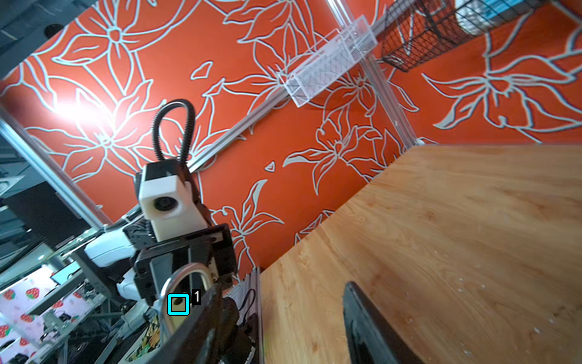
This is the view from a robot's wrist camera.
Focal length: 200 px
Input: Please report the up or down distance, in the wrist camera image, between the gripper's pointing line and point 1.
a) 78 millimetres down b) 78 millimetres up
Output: a)
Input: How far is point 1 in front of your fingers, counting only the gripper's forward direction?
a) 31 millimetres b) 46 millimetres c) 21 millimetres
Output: b)
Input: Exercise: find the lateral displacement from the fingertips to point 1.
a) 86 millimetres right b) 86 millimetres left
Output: b)
